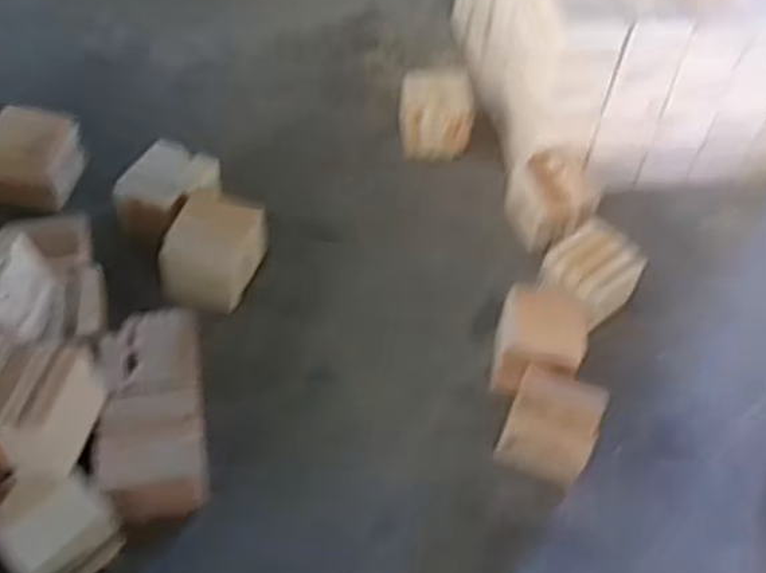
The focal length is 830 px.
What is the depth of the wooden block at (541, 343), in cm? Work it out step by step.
Endpoints: (516, 283), (516, 391)
Real size: about 12.7 cm
Apparent size = 391 - 283 = 108 px
Distance = focal length * real size / apparent size = 830 * 12.7 / 108 = 97.6 cm
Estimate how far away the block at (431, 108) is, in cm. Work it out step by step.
Endpoints: (435, 67), (435, 161)
Real size: about 14.3 cm
Apparent size = 161 - 67 = 94 px
Distance = focal length * real size / apparent size = 830 * 14.3 / 94 = 126.3 cm
